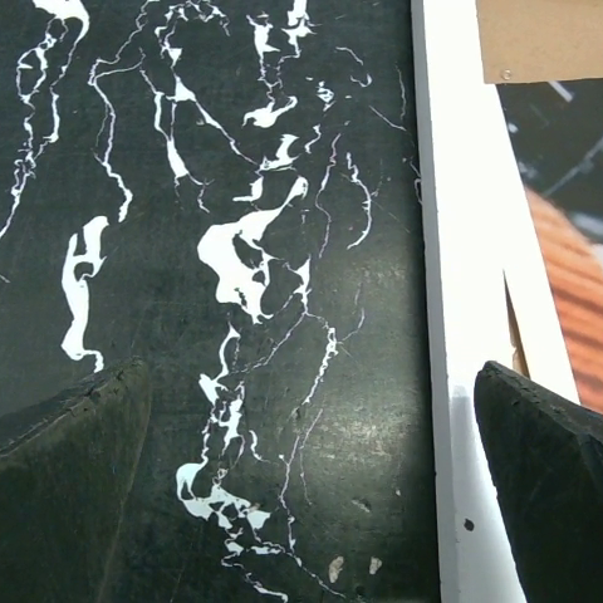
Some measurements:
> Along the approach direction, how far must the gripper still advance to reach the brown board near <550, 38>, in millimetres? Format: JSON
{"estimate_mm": 152}
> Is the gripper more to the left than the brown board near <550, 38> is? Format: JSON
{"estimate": true}
